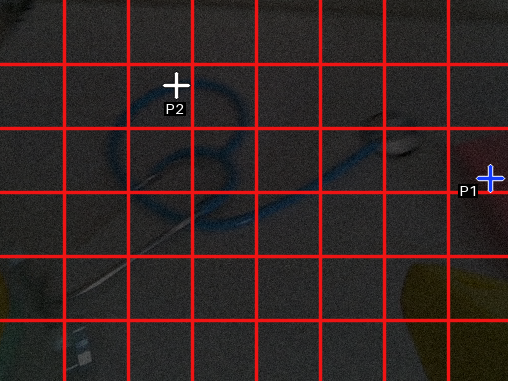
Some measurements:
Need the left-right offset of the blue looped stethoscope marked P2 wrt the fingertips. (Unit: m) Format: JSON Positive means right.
{"right_m": -0.024}

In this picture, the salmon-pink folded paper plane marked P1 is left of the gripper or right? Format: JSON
{"value": "right"}

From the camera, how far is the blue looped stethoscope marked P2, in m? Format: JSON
{"value_m": 0.400}

